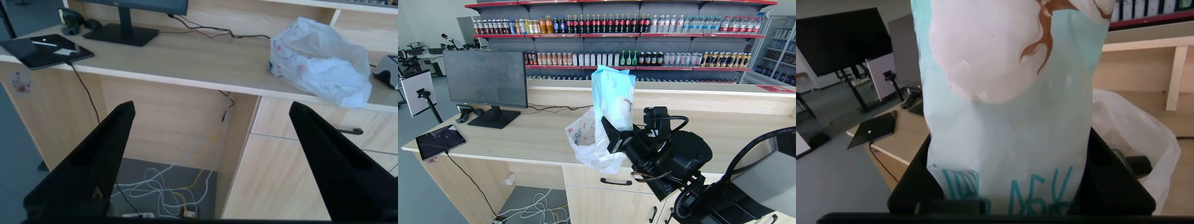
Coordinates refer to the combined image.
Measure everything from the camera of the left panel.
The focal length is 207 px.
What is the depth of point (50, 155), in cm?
83.7
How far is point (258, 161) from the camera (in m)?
0.655
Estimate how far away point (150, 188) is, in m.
1.263
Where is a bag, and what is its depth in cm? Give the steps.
Position in the image: (320, 59)
Edge pixels: (270, 38), (368, 81)
Size in pixels = √((368 - 270)² + (81 - 38)²) = 107 px
Physical size ≈ 24.1 cm
Depth = focal length · physical size / size in pixels = 207 · 24.1 / 107 = 46.6 cm
